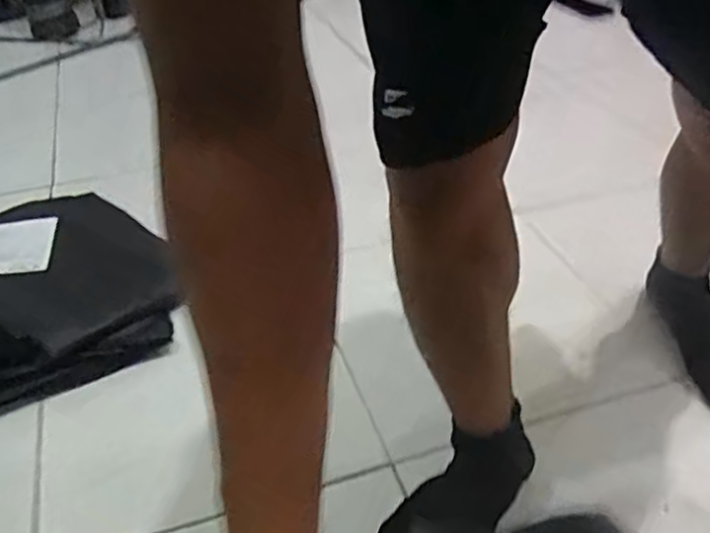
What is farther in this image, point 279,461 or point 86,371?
point 86,371

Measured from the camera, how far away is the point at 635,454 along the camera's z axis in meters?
0.794

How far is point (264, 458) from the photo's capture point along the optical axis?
13.71 inches

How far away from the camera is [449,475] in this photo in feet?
2.318

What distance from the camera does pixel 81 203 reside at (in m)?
1.121

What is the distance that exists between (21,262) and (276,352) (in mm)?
783

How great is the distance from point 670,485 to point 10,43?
74.23 inches

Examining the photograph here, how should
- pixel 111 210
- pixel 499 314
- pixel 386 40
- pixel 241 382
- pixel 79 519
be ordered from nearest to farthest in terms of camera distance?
pixel 241 382 → pixel 386 40 → pixel 499 314 → pixel 79 519 → pixel 111 210

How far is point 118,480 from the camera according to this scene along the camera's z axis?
30.33 inches

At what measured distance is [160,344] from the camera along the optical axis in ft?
2.939

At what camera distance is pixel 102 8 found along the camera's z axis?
6.392 ft

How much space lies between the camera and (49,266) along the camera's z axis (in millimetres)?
984

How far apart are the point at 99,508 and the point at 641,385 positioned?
0.680 m

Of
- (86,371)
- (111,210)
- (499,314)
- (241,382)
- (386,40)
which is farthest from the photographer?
(111,210)

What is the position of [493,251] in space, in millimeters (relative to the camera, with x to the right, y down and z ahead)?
(119, -14, 572)

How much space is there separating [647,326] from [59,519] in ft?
2.588

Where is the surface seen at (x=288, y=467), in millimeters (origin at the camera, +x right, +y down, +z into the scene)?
(-36, 108, 354)

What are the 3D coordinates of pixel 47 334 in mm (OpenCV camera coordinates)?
(-424, 94, 879)

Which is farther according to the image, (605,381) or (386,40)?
(605,381)

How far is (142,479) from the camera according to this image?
780mm

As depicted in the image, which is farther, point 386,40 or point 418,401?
point 418,401

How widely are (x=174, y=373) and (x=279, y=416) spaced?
556 mm

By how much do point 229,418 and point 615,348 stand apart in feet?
2.289
